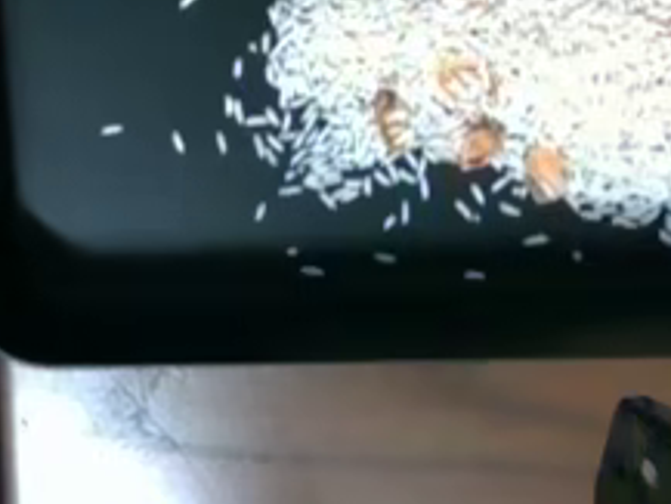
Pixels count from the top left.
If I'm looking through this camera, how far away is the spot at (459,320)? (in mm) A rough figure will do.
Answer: Relative to the camera, the spot at (459,320) sits at a depth of 313 millimetres.
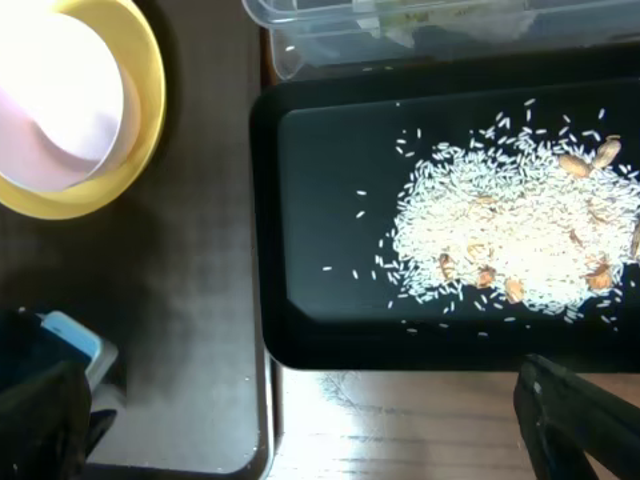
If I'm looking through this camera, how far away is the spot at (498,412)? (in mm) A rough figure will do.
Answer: Relative to the camera, the spot at (498,412) sits at a depth of 310 millimetres.
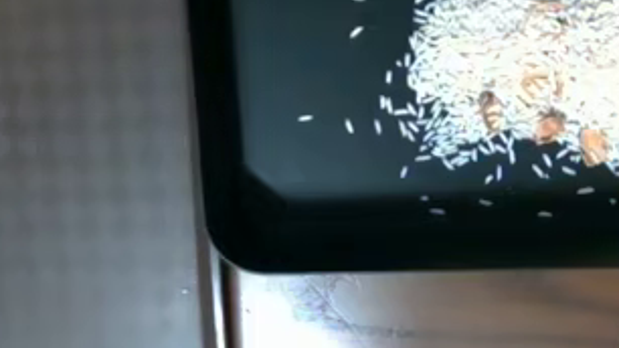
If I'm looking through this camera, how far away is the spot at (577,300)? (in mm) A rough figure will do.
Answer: Relative to the camera, the spot at (577,300) sits at a depth of 310 millimetres.
